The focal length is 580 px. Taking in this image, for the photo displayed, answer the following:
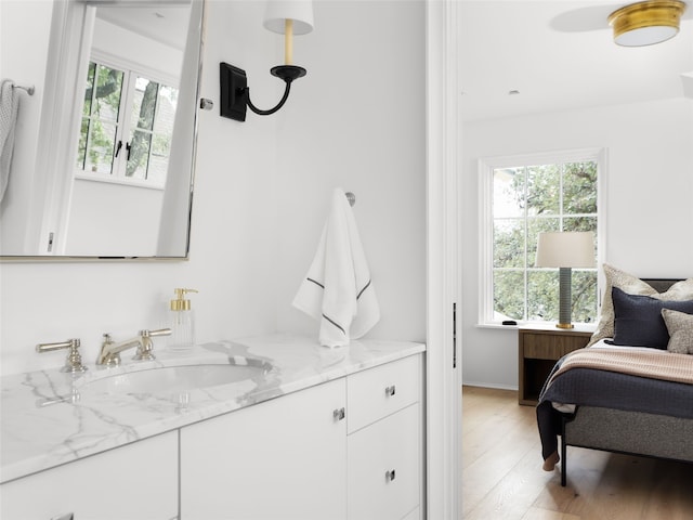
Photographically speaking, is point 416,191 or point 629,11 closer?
point 416,191

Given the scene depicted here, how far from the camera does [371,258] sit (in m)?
1.94

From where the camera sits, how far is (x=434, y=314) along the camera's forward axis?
5.98ft

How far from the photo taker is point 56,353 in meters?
1.40

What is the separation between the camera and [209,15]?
1832 millimetres

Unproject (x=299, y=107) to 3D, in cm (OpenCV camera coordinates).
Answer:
(-17, -54, 208)

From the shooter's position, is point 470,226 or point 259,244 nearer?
point 259,244

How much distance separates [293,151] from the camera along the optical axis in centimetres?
209

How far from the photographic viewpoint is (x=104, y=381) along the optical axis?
1.39 metres

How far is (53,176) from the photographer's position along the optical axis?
1.38 metres

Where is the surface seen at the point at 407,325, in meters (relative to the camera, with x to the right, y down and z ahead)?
(0.20, 0.21, 1.88)

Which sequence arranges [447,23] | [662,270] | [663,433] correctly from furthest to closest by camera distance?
[662,270]
[663,433]
[447,23]

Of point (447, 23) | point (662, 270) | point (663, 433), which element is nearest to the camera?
point (447, 23)

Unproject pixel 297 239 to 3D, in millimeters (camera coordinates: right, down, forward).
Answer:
(-175, -71, 2078)

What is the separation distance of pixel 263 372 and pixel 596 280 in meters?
4.13

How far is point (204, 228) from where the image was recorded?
184 cm

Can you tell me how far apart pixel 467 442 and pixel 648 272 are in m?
2.16

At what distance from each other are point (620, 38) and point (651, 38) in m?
0.18

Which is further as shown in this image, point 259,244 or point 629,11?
point 629,11

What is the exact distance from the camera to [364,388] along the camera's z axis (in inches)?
62.0

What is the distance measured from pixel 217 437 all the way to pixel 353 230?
3.04 feet

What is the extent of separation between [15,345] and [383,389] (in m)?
0.93

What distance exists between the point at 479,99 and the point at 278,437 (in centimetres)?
398
